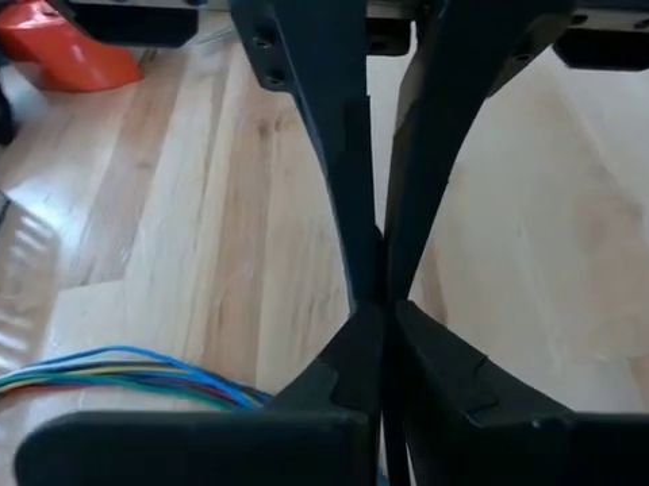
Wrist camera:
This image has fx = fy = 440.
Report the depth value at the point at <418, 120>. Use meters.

Maybe 0.094 m.

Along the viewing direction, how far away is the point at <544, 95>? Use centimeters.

The point at <544, 95> sits about 24.5 cm away.

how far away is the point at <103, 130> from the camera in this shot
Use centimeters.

It's roughly 35.7 cm from the lens.

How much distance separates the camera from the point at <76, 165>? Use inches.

Roughly 13.3 in.

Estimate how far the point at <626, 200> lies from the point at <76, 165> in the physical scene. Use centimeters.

Close to 35.9 cm.

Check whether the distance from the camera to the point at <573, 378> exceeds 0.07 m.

Yep

